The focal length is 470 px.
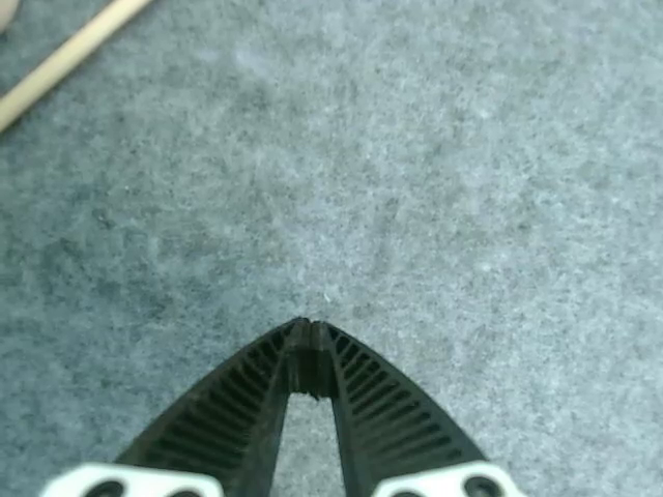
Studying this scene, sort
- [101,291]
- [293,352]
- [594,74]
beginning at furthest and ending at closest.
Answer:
[594,74] → [101,291] → [293,352]

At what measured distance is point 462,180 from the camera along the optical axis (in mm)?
145

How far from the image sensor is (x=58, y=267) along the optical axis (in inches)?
5.08

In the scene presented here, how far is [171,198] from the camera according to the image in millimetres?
134

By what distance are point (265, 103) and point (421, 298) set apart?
75 mm

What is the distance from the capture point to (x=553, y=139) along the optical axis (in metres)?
0.15

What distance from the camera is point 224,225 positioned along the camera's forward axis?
13.5 cm

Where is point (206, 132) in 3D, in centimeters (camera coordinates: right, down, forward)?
(-4.0, -3.4, 13.7)

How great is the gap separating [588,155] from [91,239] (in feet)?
0.50

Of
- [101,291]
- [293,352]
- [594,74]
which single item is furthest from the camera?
[594,74]

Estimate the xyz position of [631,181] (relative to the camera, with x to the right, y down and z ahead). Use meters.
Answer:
(0.094, -0.022, 0.152)

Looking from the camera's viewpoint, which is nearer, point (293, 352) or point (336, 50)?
point (293, 352)

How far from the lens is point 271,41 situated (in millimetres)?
141

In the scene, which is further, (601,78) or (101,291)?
(601,78)

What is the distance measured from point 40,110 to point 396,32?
0.11 meters

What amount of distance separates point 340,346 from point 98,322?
2.69 inches

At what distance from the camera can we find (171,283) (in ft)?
0.43

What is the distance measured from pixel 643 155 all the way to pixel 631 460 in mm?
97

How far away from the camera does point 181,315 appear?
0.13 meters

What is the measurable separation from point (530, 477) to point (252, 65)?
0.15 m

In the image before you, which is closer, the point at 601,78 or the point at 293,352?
the point at 293,352

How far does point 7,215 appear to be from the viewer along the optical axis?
0.13 m

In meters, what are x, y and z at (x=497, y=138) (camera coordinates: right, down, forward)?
(0.049, -0.035, 0.148)
